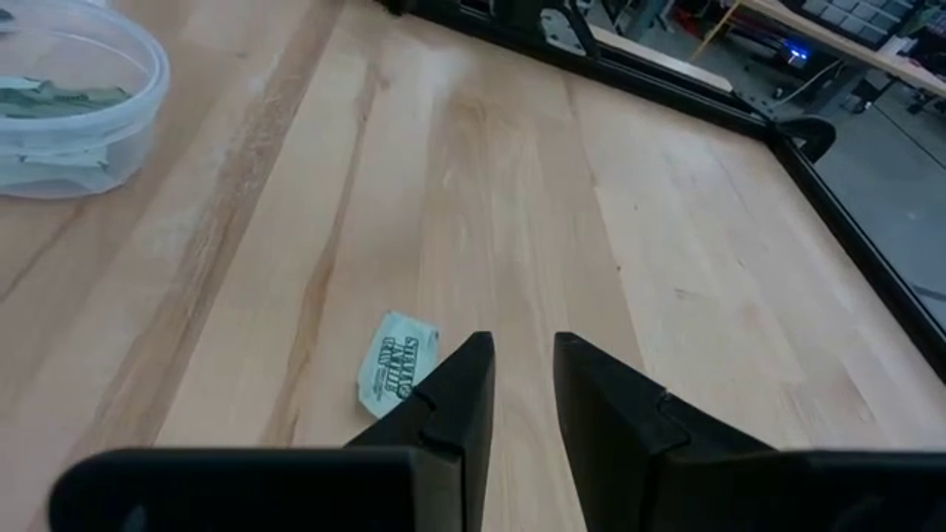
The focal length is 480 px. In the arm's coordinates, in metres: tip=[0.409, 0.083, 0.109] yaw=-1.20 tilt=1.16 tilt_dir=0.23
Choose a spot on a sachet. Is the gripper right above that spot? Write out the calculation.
Sachet: pixel (395, 367)
Going straight down, the gripper lands at: (410, 513)
Gap right in the picture ≈ -0.015 m
Gap up in the picture ≈ 0.062 m
Picture right, in the arm's axes = (cos(yaw), sin(yaw)) = (cos(-1.20), sin(-1.20)) = (0.362, -0.932)
Picture up, in the arm's axes = (-sin(yaw), cos(yaw)) = (0.932, 0.362)
Move = gap right × picture right + gap up × picture up = -0.015 × (0.362, -0.932) + 0.062 × (0.932, 0.362) = (0.052, 0.036) m
Target = tip + move = (0.409, 0.083) + (0.052, 0.036) = (0.461, 0.119) m
Distance to move = √(0.052² + 0.036²) = 0.063 m
Lined up (within 0.02 m)? 0.063 ≥ 0.02, so no
